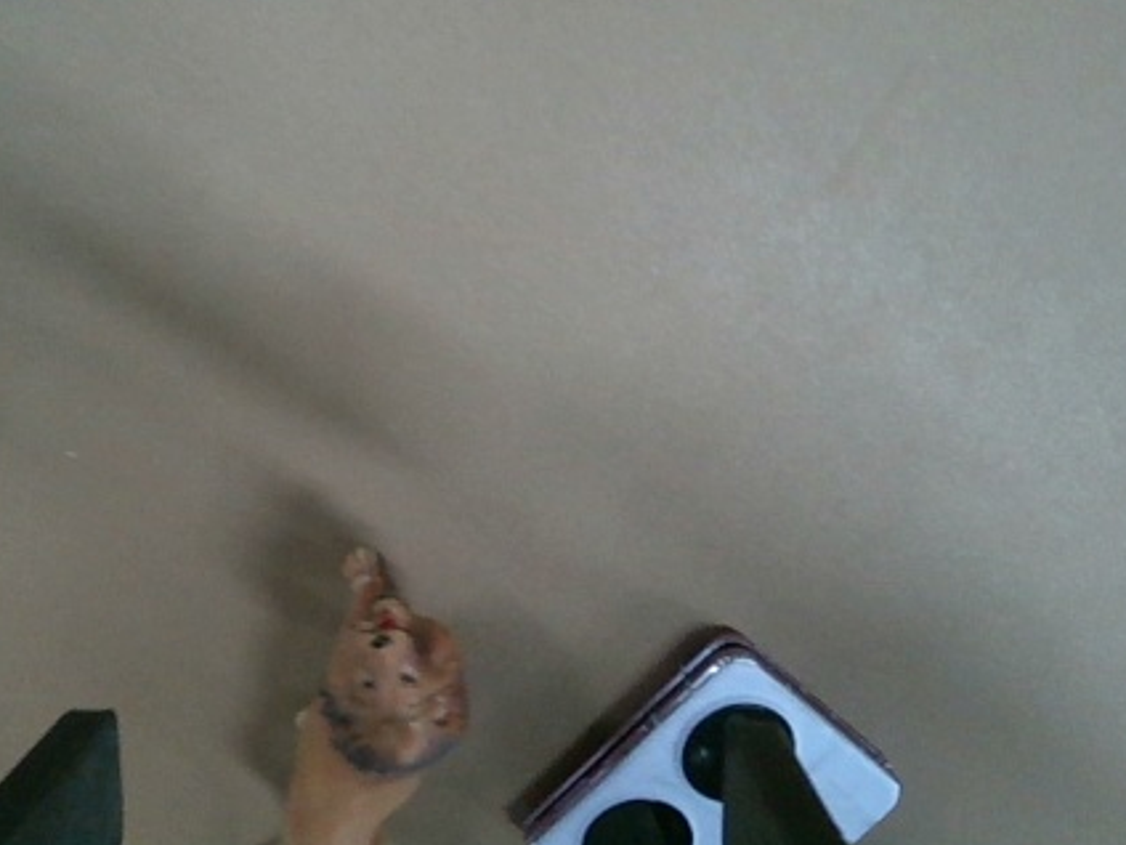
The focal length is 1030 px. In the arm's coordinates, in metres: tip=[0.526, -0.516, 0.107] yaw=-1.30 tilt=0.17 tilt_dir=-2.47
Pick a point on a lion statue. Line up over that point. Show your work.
Lion statue: at (370, 745)
Where the gripper would land: (422, 630)
Gap right in the image ≈ -0.012 m
Gap up in the image ≈ -0.022 m
Image right, in the arm's axes = (cos(yaw), sin(yaw)) = (cos(-1.30), sin(-1.30)) = (0.267, -0.964)
Image up, in the arm's axes = (-sin(yaw), cos(yaw)) = (0.964, 0.267)
Move = gap right × image right + gap up × image up = -0.012 × (0.267, -0.964) + (-0.022) × (0.964, 0.267) = (-0.024, 0.006) m
New position = tip + move = (0.526, -0.516) + (-0.024, 0.006) = (0.502, -0.510) m
Distance to move = √((-0.024)² + 0.006²) = 0.025 m
Already lined up (within 0.02 m)? 0.025 ≥ 0.02, so no
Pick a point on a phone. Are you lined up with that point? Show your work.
Phone: at (654, 833)
Where the gripper would land: (422, 630)
Gap right in the image ≈ 0.060 m
Gap up in the image ≈ -0.083 m
Image right, in the arm's axes = (cos(yaw), sin(yaw)) = (cos(-1.30), sin(-1.30)) = (0.267, -0.964)
Image up, in the arm's axes = (-sin(yaw), cos(yaw)) = (0.964, 0.267)
Move = gap right × image right + gap up × image up = 0.060 × (0.267, -0.964) + (-0.083) × (0.964, 0.267) = (-0.064, -0.080) m
New position = tip + move = (0.526, -0.516) + (-0.064, -0.080) = (0.462, -0.596) m
Distance to move = √((-0.064)² + (-0.080)²) = 0.102 m
Lined up (within 0.02 m)? 0.102 ≥ 0.02, so no
